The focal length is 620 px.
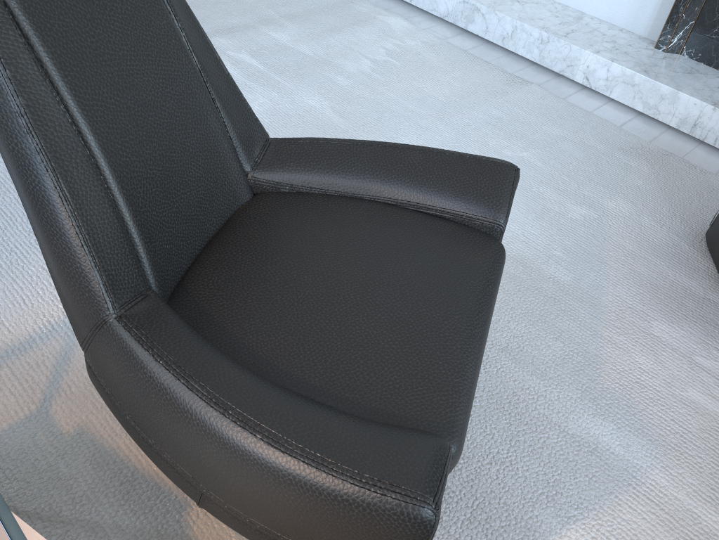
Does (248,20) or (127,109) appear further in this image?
(248,20)

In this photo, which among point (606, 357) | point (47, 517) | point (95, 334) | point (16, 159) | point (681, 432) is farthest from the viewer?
point (606, 357)

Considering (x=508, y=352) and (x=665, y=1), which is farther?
(x=665, y=1)

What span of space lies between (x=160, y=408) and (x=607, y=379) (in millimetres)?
1046

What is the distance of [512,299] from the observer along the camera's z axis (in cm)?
161

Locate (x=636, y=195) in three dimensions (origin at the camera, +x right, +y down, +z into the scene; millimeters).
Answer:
(910, -164, 2045)

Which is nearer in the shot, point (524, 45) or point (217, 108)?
point (217, 108)

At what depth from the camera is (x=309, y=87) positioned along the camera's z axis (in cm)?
233

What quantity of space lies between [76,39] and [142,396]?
1.65ft

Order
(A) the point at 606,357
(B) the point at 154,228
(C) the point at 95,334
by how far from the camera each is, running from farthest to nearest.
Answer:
(A) the point at 606,357 > (B) the point at 154,228 > (C) the point at 95,334

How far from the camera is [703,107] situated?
7.54 ft

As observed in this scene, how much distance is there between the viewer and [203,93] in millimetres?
1102

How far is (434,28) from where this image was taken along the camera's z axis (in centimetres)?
292

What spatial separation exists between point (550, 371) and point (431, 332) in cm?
56

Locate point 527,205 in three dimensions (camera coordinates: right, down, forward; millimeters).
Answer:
(525, -123, 1943)

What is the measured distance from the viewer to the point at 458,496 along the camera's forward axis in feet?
3.90

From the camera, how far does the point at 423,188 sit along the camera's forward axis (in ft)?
4.13

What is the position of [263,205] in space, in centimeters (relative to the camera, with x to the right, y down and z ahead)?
(-19, -8, 124)

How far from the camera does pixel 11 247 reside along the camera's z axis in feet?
5.08

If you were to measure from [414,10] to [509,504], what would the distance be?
8.16 ft

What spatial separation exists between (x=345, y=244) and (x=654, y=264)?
1088 mm

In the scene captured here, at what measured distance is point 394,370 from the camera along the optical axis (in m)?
0.96

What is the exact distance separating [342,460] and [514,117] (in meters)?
1.87
